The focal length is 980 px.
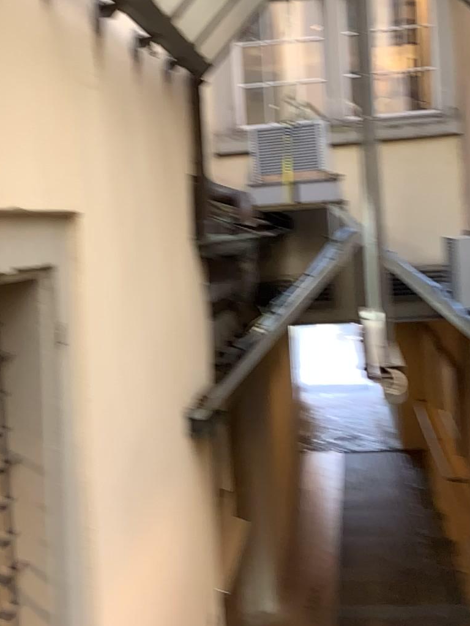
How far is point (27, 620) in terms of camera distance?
301 cm

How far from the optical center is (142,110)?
13.3 feet

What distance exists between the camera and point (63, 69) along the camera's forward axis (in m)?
2.96

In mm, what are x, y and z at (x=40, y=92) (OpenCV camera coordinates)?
(-553, -628, 2740)

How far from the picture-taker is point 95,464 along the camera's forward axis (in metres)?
3.24

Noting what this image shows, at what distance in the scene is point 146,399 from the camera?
3977 mm

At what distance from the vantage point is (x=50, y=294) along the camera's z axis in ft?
9.75

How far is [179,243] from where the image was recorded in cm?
468

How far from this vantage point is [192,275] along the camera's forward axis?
497 centimetres

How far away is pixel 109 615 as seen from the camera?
334 cm
